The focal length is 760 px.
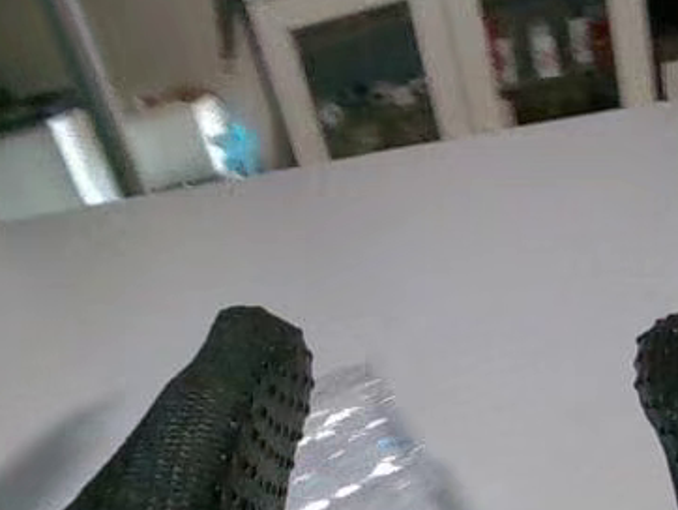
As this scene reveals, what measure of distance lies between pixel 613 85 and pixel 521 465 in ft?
3.576

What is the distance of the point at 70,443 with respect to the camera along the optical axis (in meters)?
0.371

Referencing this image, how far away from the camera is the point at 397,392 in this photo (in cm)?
31.4

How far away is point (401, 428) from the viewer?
291 millimetres

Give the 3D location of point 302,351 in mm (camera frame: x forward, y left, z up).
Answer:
(105, 5, -13)

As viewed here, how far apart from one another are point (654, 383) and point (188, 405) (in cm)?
6.2

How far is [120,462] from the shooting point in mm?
70

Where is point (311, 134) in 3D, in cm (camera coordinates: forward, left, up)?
(133.9, 4.6, 21.0)

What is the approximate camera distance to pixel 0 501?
0.342m

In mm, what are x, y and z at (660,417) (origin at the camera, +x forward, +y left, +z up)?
(97, -43, -22)

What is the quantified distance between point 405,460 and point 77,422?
0.193 meters

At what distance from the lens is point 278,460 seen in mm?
90

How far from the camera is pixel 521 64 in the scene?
4.085 feet

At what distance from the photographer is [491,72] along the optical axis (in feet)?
4.094

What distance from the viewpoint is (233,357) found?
0.290 ft
